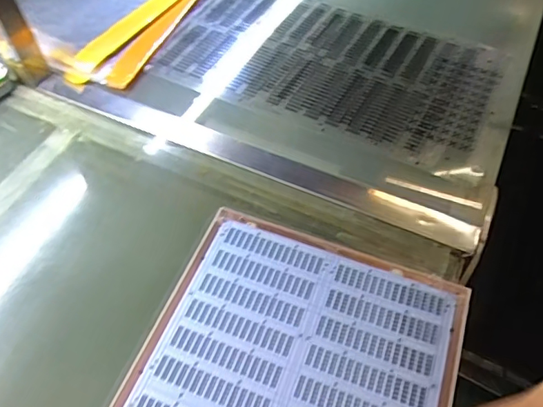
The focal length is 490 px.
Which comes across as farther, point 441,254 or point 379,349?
point 441,254

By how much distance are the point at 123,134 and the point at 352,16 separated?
0.32 meters

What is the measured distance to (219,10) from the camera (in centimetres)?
61.5

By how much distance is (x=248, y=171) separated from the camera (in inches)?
18.51

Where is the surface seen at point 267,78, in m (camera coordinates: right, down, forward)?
(-0.005, -0.140, 0.540)

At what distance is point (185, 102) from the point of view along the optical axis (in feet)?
1.73

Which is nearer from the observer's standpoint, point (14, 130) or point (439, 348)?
point (439, 348)

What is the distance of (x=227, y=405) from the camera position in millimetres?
349

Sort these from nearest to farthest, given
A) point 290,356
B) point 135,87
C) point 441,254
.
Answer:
1. point 290,356
2. point 441,254
3. point 135,87

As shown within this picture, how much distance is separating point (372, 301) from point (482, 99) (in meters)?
0.27

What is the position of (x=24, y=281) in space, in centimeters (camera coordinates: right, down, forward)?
(-20.3, 6.4, 40.6)

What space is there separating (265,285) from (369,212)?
117 mm

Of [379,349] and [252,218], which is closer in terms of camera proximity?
[379,349]

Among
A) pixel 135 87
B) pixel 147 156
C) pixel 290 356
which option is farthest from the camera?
pixel 135 87

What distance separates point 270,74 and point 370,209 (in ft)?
0.67

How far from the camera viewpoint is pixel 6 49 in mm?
503

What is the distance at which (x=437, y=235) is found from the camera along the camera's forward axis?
1.405 ft

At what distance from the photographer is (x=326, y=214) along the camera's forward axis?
442 mm

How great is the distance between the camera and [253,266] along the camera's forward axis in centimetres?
41.0

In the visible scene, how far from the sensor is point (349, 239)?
16.81 inches

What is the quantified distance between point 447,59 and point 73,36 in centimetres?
44.0

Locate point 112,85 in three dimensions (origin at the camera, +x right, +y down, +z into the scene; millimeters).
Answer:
(-177, -132, 534)

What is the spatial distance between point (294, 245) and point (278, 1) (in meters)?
0.37
